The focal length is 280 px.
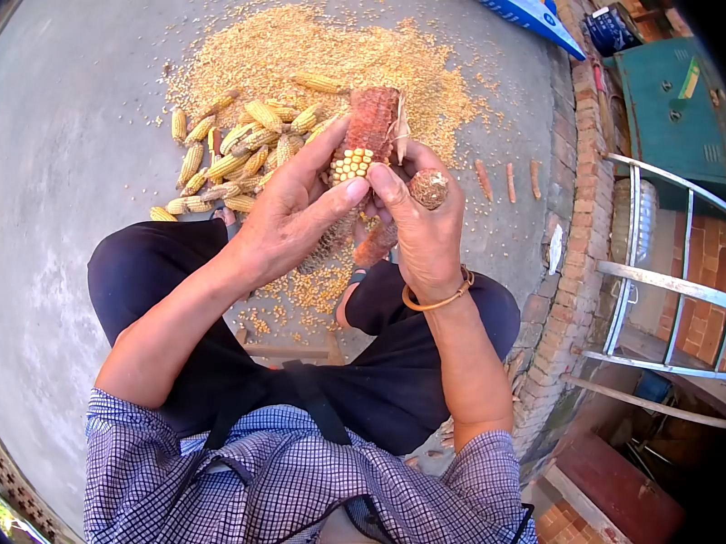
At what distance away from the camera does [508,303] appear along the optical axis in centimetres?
32.5

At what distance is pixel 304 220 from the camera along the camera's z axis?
0.18m

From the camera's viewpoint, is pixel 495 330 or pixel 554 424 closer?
pixel 495 330

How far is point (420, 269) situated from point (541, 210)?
37.06 inches

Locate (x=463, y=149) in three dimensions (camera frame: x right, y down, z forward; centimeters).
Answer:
(31.5, -37.4, 76.2)

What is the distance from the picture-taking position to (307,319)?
29.71 inches

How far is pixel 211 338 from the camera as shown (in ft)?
1.19

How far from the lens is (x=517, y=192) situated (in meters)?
0.83

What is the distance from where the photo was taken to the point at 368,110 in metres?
0.18

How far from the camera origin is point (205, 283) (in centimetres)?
18.5

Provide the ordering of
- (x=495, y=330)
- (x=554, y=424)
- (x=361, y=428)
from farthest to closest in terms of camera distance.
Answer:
(x=554, y=424) > (x=361, y=428) > (x=495, y=330)

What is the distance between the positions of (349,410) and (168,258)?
31.5 cm

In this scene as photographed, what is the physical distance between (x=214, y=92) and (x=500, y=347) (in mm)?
839

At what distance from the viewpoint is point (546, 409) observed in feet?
3.24

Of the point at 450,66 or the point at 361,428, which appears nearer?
the point at 361,428

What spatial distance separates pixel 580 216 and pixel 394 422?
3.628 feet

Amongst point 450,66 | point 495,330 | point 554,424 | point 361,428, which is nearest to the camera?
point 495,330

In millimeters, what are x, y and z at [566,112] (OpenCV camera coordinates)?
(927, -691, 837)

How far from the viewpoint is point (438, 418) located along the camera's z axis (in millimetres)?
384

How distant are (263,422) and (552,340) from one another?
1120mm

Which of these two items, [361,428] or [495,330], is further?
[361,428]

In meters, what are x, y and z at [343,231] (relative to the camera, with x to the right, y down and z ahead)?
(-0.016, -0.033, 0.222)

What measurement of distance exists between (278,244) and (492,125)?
90.6 cm
